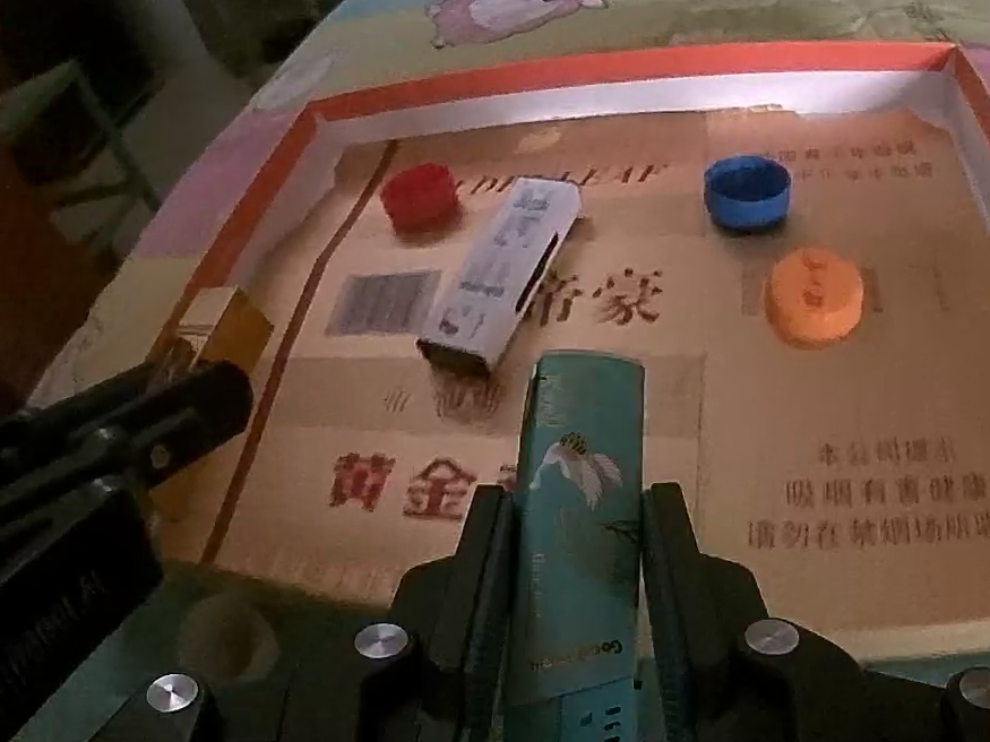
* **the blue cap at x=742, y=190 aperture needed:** 1 inch.
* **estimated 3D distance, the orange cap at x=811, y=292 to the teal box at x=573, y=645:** 5 inches.
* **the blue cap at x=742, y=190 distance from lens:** 9 inches.
